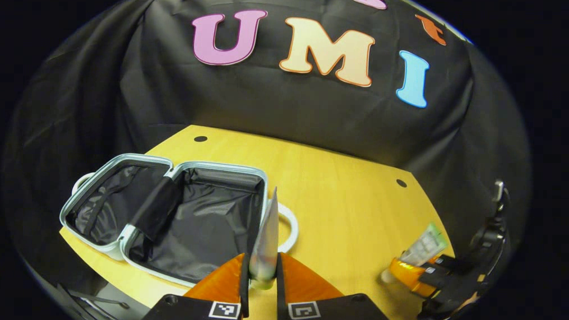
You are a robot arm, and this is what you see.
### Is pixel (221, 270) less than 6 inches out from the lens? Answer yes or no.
Yes.

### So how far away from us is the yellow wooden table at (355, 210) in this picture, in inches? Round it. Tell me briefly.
Around 17 inches.

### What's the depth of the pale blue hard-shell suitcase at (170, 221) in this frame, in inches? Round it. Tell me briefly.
12 inches, roughly.

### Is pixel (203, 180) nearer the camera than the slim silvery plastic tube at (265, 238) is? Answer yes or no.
No.

